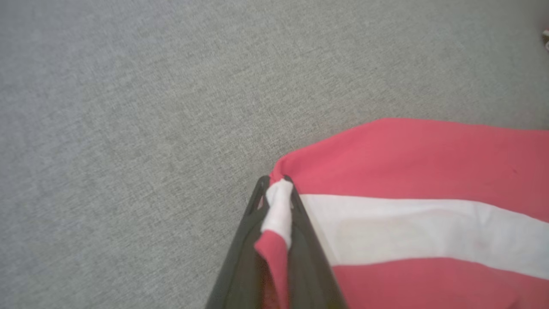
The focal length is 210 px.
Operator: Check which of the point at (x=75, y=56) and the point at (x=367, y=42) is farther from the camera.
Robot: The point at (x=367, y=42)
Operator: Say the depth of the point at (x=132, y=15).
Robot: 13.2 centimeters
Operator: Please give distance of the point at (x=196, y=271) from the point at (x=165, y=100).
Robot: 10.1 centimeters
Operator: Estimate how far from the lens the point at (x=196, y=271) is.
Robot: 11.5 centimeters
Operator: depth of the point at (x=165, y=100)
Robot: 12.4 centimeters
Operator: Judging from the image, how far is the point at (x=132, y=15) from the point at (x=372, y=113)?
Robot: 17.5 centimeters
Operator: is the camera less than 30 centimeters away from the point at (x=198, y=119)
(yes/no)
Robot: Yes
